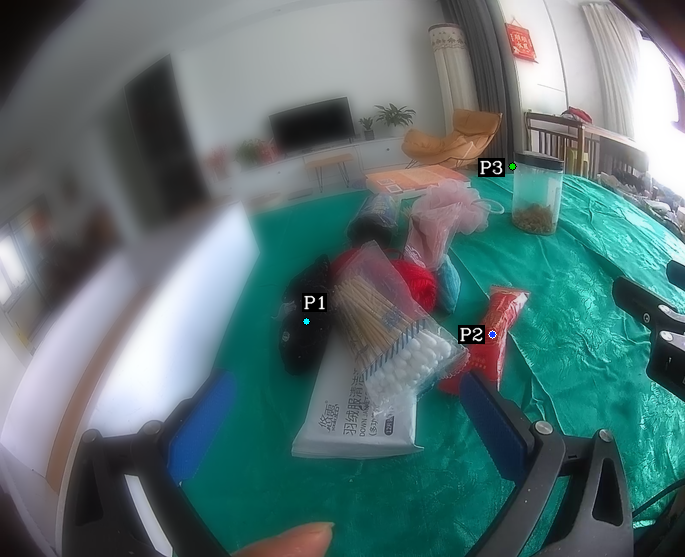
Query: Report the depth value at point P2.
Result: 179 mm.
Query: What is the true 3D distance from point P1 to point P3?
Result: 2783 mm.
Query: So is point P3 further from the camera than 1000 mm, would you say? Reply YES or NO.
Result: YES.
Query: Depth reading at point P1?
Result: 199 mm.
